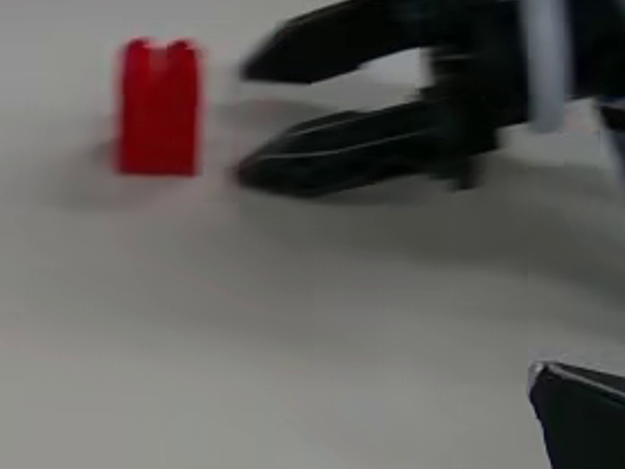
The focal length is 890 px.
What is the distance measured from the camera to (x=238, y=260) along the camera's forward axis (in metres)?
0.291

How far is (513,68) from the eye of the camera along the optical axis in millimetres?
317

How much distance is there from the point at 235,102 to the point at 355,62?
51 mm

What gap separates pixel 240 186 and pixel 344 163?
38mm

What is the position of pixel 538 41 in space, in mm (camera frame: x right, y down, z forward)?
(71, -62, 314)

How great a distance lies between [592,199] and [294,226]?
112 millimetres

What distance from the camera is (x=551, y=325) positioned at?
283mm

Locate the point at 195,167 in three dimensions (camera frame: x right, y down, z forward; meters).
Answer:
(-0.043, -0.024, 0.329)

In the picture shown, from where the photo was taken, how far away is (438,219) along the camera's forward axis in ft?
1.060

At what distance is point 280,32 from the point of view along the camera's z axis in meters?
0.378

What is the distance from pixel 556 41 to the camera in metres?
0.314

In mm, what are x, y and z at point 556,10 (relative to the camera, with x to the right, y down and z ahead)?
(77, -72, 315)

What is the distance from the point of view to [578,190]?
349 millimetres

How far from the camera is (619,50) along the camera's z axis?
0.325 meters

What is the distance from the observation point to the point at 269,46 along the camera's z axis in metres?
0.381
